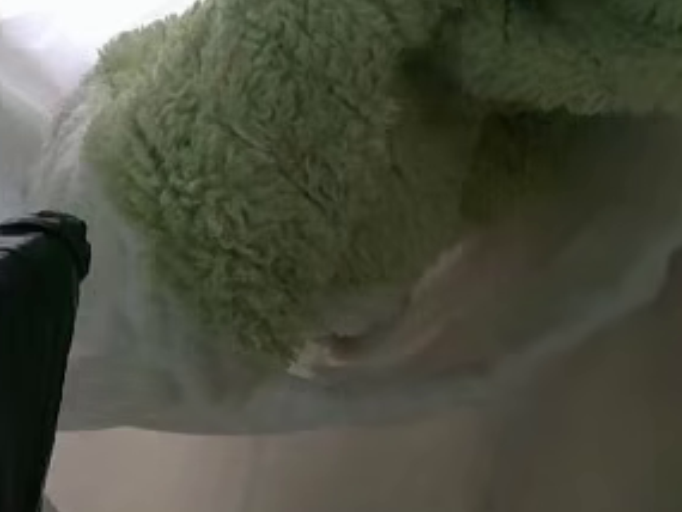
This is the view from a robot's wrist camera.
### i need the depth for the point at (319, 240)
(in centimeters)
11.3

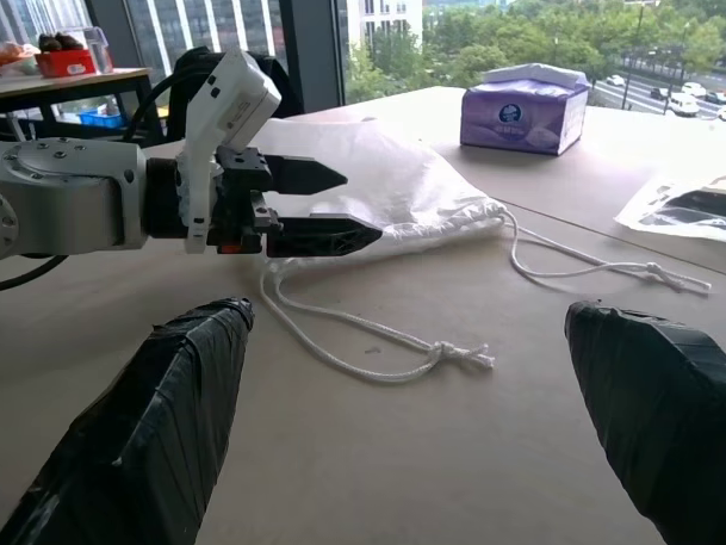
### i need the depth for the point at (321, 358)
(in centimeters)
24.5

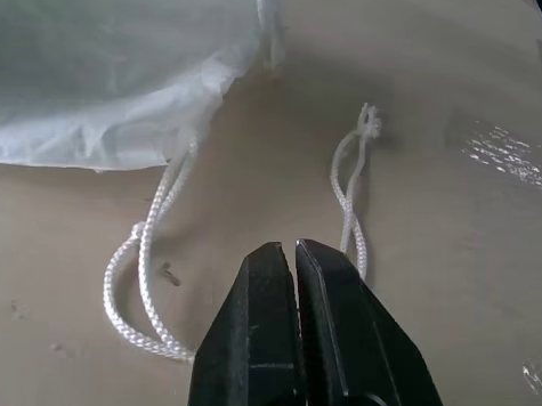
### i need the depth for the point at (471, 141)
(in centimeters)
25.0

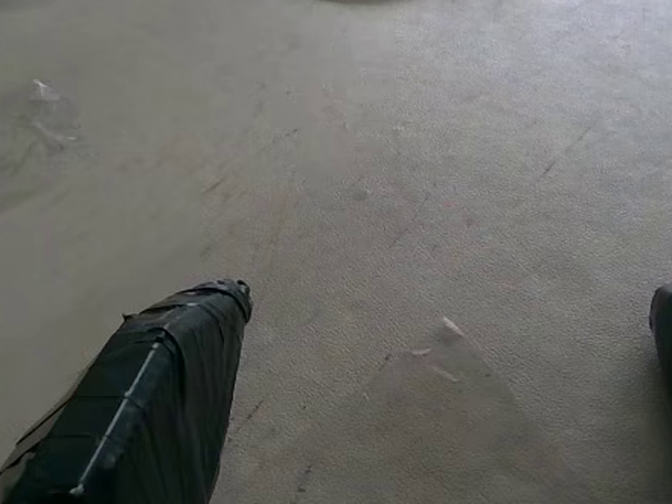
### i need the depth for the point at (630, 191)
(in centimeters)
12.4

